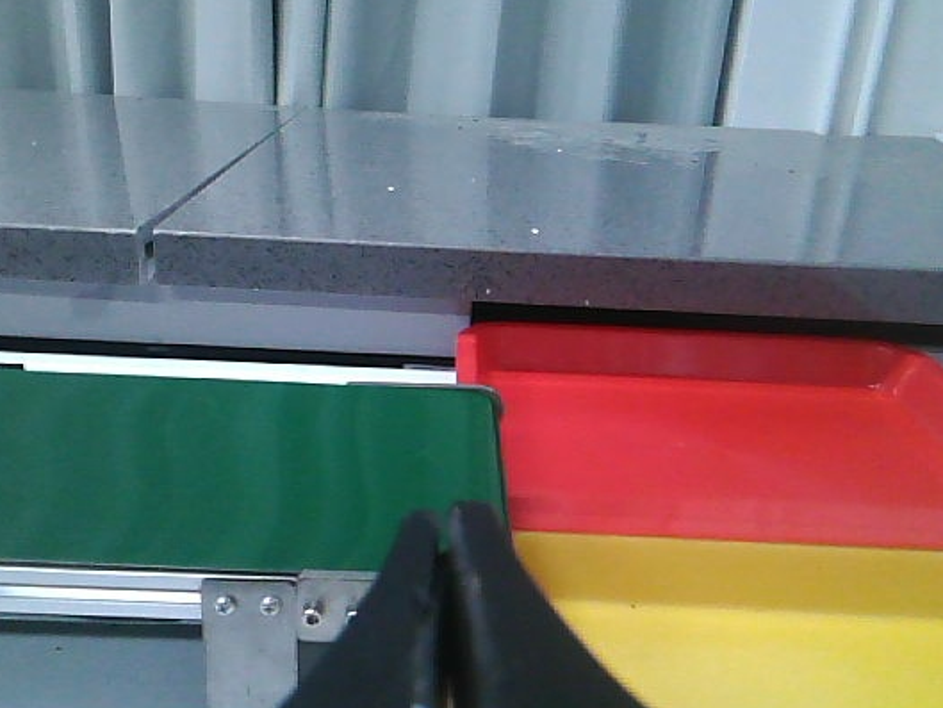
Q: Need the left-right offset of the yellow tray at (801, 676) wrt the fingertips. No need to be exact.
A: Right by 14 centimetres
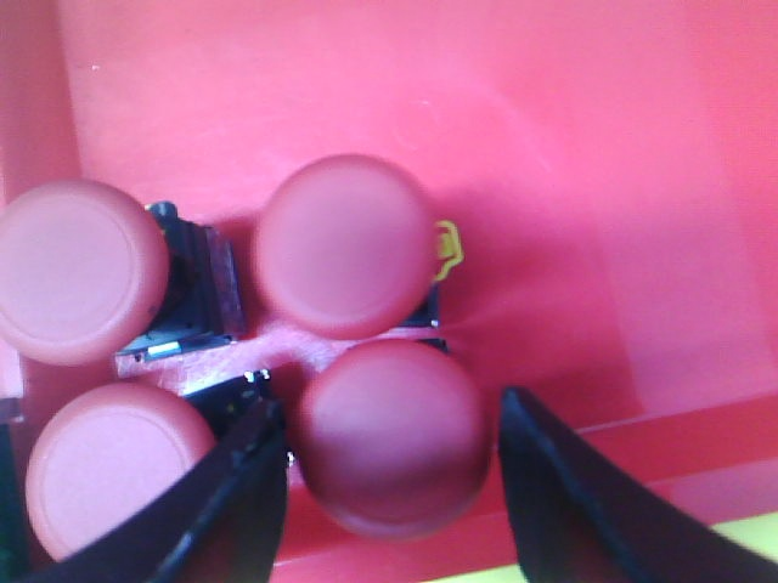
Q: Need the left-right offset of the yellow strip wrt the fingertips. No need to be exact.
A: Right by 11 centimetres
